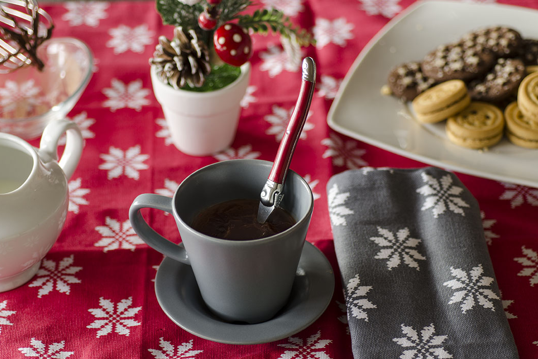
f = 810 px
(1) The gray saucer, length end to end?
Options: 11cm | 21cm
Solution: 11cm
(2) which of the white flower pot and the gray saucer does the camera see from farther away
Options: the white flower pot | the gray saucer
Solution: the white flower pot
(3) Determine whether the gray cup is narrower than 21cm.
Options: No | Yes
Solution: Yes
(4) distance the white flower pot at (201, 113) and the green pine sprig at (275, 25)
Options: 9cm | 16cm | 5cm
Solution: 9cm
